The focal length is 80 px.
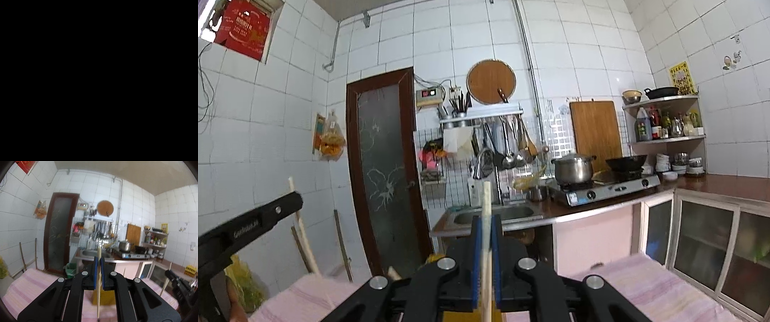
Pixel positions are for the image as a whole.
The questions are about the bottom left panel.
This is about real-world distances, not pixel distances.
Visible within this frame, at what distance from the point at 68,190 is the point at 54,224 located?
0.819 meters

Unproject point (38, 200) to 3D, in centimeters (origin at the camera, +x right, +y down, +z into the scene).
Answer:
(-130.0, -85.6, 110.5)

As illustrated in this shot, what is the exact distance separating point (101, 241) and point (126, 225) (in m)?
0.728

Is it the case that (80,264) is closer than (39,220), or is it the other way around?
(80,264)

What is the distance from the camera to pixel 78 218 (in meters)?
1.471

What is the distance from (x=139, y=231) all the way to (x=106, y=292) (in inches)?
73.19

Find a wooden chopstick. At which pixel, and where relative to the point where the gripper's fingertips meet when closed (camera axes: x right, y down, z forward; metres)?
(98, 286), offset (0.000, 0.041, -0.021)

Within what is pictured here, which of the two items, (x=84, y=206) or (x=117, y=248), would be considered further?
(x=117, y=248)

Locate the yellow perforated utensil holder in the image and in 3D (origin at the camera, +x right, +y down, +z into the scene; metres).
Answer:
[104, 298], at (0.027, 0.268, 0.278)

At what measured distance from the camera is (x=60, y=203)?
137.4 cm

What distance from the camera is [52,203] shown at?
1.326 m

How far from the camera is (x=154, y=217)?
1.874 m

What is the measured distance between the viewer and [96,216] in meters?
1.481

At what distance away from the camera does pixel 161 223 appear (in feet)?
5.436

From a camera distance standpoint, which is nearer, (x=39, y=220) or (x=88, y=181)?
(x=39, y=220)

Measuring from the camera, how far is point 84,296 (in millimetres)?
340

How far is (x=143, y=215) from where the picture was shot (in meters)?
1.772

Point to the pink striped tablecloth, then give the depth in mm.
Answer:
[40, 282], 315 mm

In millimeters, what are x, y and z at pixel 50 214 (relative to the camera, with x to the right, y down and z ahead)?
(-1067, -549, 1353)

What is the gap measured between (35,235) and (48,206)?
71.6 cm
